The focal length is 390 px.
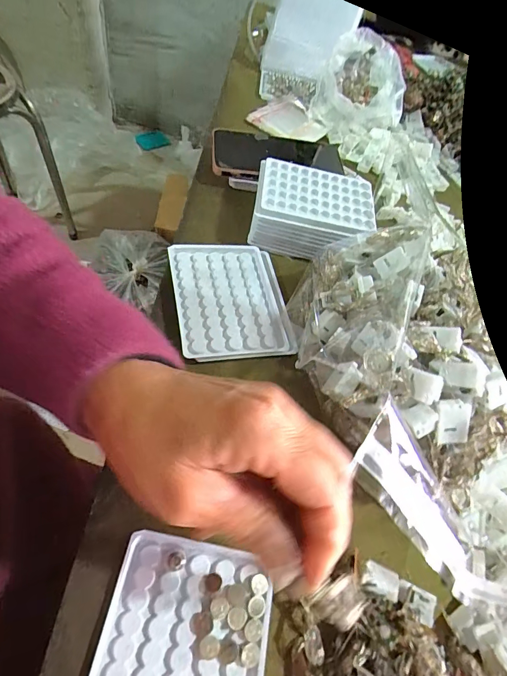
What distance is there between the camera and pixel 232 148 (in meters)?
0.52

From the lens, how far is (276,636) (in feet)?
0.79

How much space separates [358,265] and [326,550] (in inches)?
10.33

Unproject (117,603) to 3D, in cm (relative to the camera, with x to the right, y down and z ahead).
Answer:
(-8.2, 16.0, 23.5)

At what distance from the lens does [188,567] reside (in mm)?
250

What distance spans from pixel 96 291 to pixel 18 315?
44 millimetres

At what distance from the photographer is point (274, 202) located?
1.320 feet

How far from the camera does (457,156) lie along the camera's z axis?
1.979 ft

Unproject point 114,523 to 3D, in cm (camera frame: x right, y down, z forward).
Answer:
(-9.3, 12.3, 26.0)

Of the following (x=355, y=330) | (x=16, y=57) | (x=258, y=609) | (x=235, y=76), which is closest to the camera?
(x=258, y=609)

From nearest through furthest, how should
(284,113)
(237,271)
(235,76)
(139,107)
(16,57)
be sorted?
(237,271) → (284,113) → (235,76) → (16,57) → (139,107)

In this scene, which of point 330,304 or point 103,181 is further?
point 103,181

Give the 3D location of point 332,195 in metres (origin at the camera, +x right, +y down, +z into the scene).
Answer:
(0.086, -0.155, 0.424)

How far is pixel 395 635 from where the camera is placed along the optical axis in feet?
0.72

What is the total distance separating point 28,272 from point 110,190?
5.064 ft

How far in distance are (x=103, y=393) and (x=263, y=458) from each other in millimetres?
83

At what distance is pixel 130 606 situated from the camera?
0.761ft

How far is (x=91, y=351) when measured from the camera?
196mm

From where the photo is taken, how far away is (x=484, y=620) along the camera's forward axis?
24.7 centimetres

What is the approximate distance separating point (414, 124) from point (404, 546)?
24.42 inches

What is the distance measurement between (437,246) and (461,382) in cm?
15.6

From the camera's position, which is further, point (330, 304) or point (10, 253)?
point (330, 304)

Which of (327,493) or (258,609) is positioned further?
(258,609)
